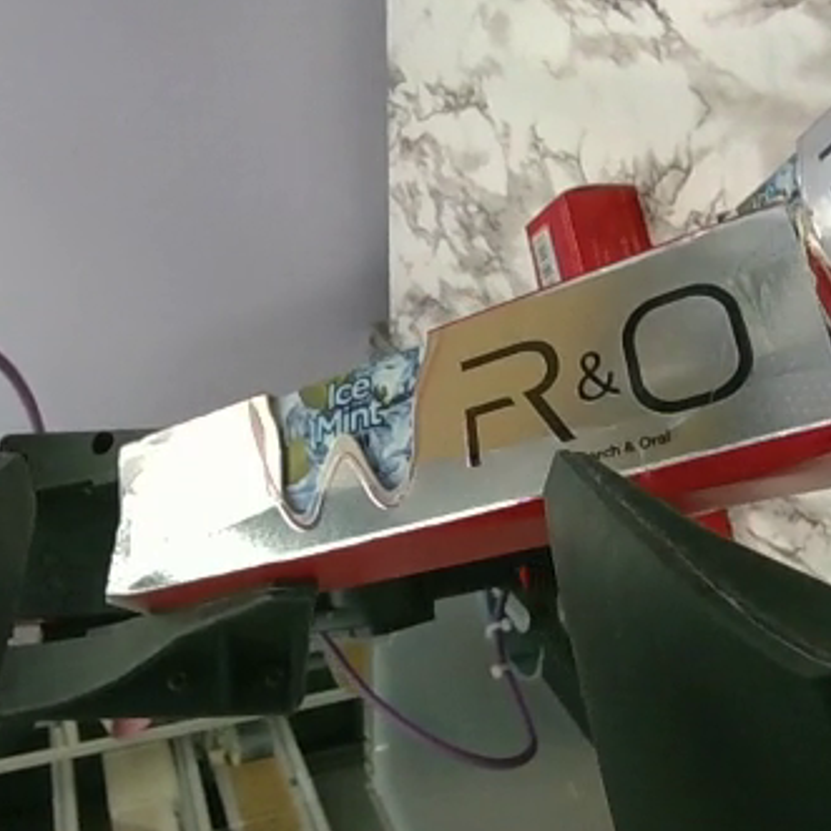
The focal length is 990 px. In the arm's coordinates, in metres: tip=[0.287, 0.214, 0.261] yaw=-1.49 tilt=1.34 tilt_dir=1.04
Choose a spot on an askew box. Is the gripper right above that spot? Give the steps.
Askew box: pixel (706, 362)
Where the gripper would land: (788, 408)
Gap right in the picture ≈ -0.015 m
Gap up in the picture ≈ 0.005 m
Picture right, in the arm's axes = (cos(yaw), sin(yaw)) = (cos(-1.49), sin(-1.49)) = (0.081, -0.997)
Picture up, in the arm's axes = (-sin(yaw), cos(yaw)) = (0.997, 0.081)
Move = gap right × picture right + gap up × picture up = -0.015 × (0.081, -0.997) + 0.005 × (0.997, 0.081) = (0.004, 0.015) m
Goal = tip + move = (0.287, 0.214) + (0.004, 0.015) = (0.291, 0.229) m
Length of the move = √(0.004² + 0.015²) = 0.016 m
Lined up (within 0.02 m)? 0.016 < 0.02, so yes
